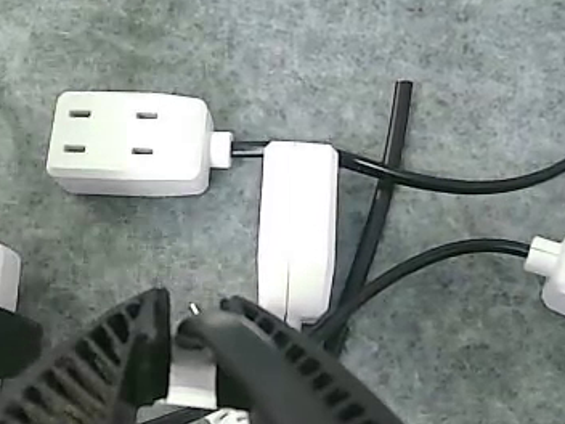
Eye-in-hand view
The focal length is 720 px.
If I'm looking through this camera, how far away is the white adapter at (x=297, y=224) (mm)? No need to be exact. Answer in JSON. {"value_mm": 198}
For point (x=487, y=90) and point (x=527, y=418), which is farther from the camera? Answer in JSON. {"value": "point (x=487, y=90)"}
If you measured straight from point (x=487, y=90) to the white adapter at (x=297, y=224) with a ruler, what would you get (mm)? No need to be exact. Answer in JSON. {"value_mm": 86}
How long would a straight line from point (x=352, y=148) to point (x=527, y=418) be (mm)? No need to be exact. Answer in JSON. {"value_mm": 95}
